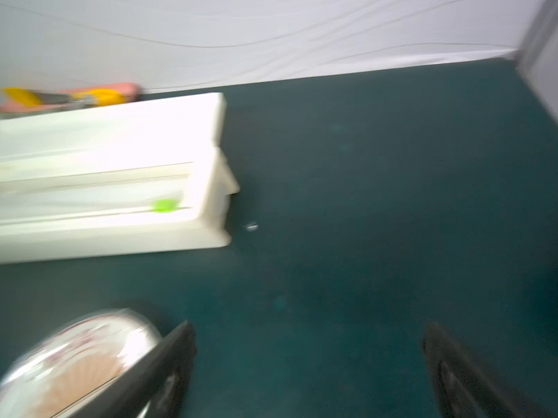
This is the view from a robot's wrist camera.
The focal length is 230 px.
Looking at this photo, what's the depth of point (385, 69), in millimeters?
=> 435 millimeters
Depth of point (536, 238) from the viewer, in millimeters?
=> 233 millimeters
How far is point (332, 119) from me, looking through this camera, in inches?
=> 15.4 inches
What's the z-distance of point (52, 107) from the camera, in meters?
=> 0.541 meters
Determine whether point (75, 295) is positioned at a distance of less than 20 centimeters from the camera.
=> No
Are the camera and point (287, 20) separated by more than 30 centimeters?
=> Yes
